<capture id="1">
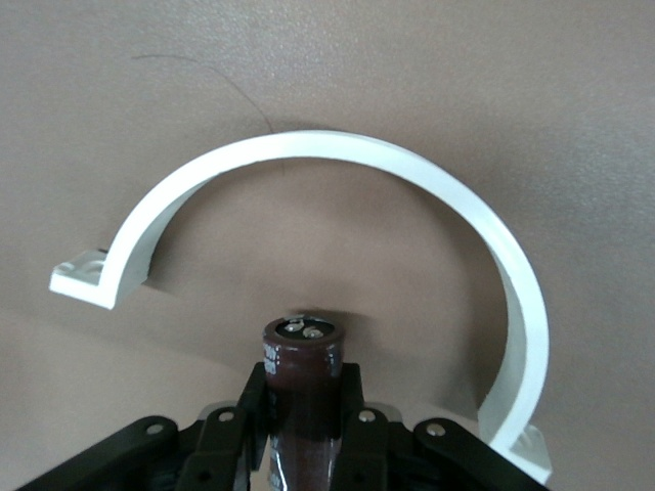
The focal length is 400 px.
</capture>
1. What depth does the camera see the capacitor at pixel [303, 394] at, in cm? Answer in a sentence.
The estimated depth of the capacitor at pixel [303, 394] from the camera is 13.6 centimetres.
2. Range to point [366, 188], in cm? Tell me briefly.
Measured from the camera, point [366, 188] is 14.3 centimetres away.
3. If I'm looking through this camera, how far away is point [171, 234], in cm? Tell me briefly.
Looking through the camera, point [171, 234] is about 15.8 centimetres away.
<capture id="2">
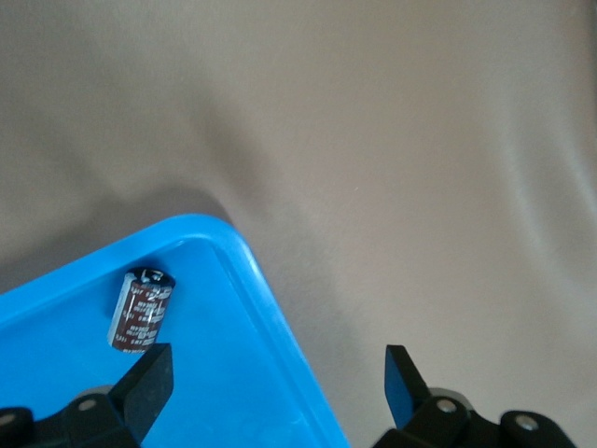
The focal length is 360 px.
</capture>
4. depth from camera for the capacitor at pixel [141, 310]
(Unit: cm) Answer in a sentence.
Along the camera's viewing axis, the capacitor at pixel [141, 310] is 21.1 centimetres out.
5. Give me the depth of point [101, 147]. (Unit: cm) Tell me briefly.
The camera sees point [101, 147] at a depth of 21.2 centimetres.
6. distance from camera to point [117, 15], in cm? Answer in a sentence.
In this image, the depth of point [117, 15] is roughly 19.7 centimetres.
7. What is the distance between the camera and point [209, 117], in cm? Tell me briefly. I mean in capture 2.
The picture puts point [209, 117] at a depth of 22.2 centimetres.
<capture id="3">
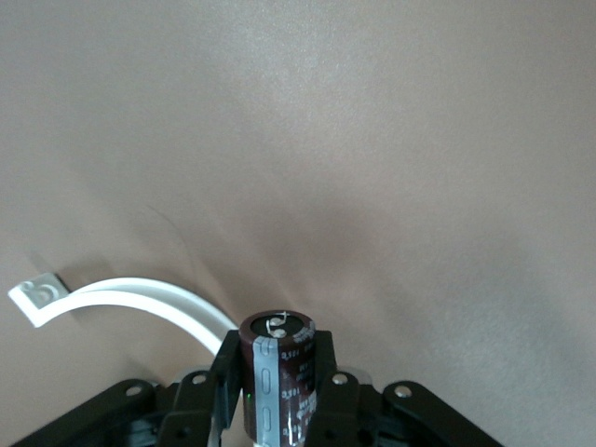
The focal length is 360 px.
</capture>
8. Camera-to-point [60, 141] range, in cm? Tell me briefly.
The distance from the camera to point [60, 141] is 20.3 centimetres.
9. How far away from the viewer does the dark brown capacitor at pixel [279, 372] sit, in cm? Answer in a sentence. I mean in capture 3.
Looking through the camera, the dark brown capacitor at pixel [279, 372] is about 12.7 centimetres away.
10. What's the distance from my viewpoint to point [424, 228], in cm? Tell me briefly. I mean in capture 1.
In camera coordinates, point [424, 228] has a depth of 14.5 centimetres.
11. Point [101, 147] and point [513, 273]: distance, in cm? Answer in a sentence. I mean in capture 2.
The vector from point [101, 147] to point [513, 273] has a length of 33.5 centimetres.
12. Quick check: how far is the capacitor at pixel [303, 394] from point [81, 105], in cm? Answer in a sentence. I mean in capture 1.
The direct distance between the capacitor at pixel [303, 394] and point [81, 105] works out to 13.2 centimetres.
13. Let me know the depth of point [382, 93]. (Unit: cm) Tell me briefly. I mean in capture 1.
The range from the camera to point [382, 93] is 13.2 centimetres.
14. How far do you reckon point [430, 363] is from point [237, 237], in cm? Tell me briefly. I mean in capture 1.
Between point [430, 363] and point [237, 237], the distance is 9.4 centimetres.
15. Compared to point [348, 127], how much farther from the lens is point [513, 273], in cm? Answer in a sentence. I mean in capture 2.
Point [513, 273] sits deeper in the scene than point [348, 127], by 7.2 centimetres.
